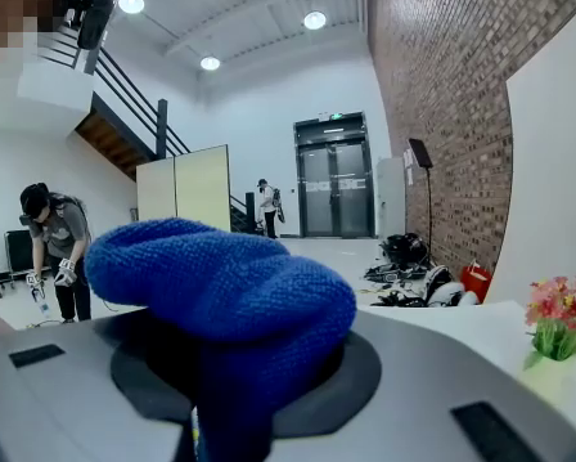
Which is farther from the spot the photo was taken from, the point at column 214, row 76 or the point at column 111, row 40?
a: the point at column 214, row 76
b: the point at column 111, row 40
a
How far would I have to move to get from the point at column 220, row 180 to the point at column 301, row 116 in a straight line?
a: 390cm
b: 182cm
c: 85cm
a
Estimate the camera's range to the point at column 220, row 180.
a: 346cm
b: 92cm
c: 223cm
d: 143cm
c
The point at column 301, row 116 — depth?
a: 4778cm
b: 1044cm
c: 488cm
d: 2233cm
c
What's the spatial distance between the point at column 313, row 178 and the point at column 127, row 143?
a: 453cm
b: 729cm
a
Where along the depth axis is the point at column 313, row 178, counting from the camera?
a: 1015cm
b: 529cm
b
How far into the scene is the point at column 127, row 143, counting from the camera?
a: 249cm
b: 1528cm
c: 456cm
d: 835cm
a
Report the depth value at the point at column 215, row 212.
a: 850cm
b: 121cm
c: 444cm
d: 232cm
d
